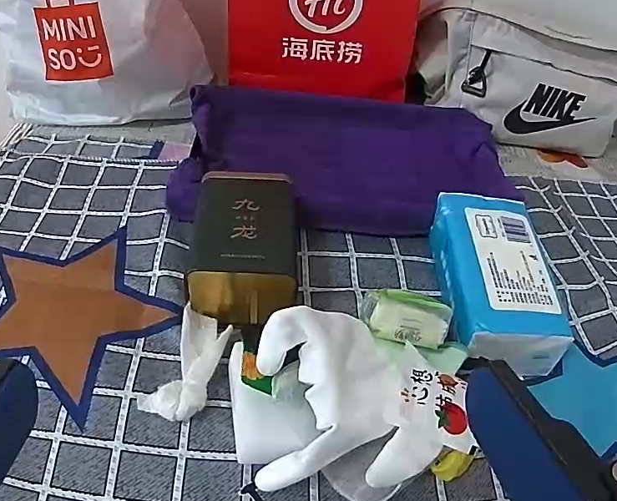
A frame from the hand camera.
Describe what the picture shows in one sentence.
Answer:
A dark tin, a blue packet, a folded purple cloth and a pile of white crumpled items and wrappers lie on a checked fabric with star shapes, with two shopping bags and a Nike bag behind them.
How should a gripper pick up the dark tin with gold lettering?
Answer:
Grasp it firmly by its two opposite sides and keep it level as you lift.
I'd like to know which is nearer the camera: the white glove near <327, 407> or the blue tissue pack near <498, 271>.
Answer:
The white glove.
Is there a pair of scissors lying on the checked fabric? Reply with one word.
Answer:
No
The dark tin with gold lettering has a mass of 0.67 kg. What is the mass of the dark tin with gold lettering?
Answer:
0.67 kg
